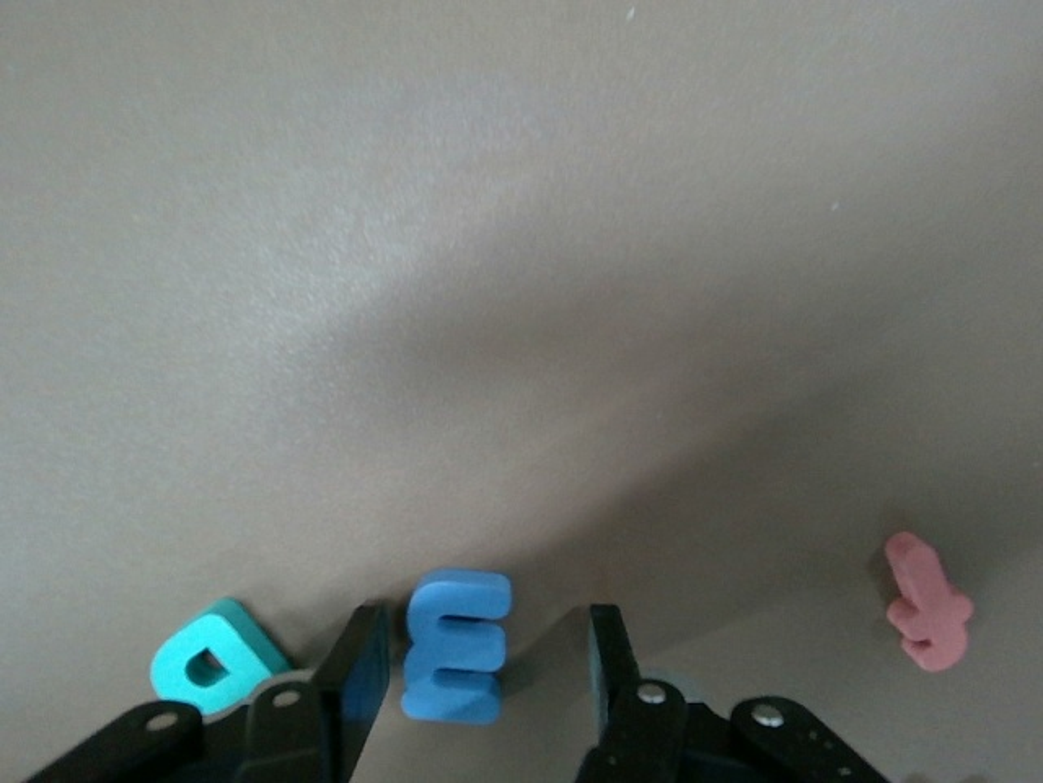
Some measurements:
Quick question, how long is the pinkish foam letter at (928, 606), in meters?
close to 0.031 m
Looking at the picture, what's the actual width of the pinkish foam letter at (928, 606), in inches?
Looks like 0.7 in.
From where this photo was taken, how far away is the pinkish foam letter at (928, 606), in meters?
The pinkish foam letter at (928, 606) sits about 0.151 m away.
